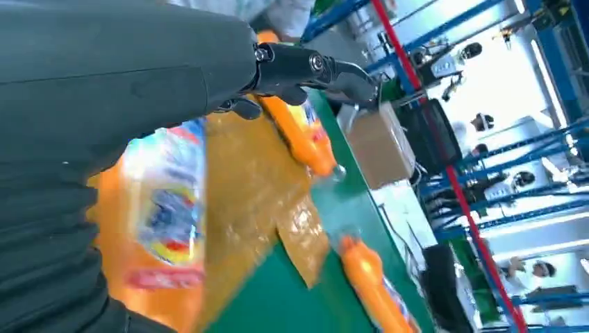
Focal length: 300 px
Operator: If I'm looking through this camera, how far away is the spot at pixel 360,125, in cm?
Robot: It's 85.6 centimeters away.
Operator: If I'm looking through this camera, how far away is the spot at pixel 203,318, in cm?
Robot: It's 31.2 centimeters away.
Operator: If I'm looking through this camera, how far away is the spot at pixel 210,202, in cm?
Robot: It's 37.1 centimeters away.
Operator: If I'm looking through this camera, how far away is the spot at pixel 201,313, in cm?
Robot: It's 31.1 centimeters away.
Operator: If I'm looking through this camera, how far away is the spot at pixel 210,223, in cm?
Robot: It's 36.0 centimeters away.
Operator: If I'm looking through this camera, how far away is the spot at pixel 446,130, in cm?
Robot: It's 198.6 centimeters away.
